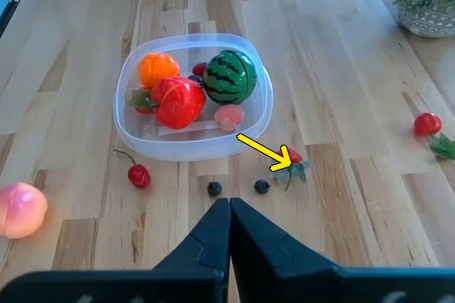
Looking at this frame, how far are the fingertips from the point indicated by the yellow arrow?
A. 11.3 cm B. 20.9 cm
B
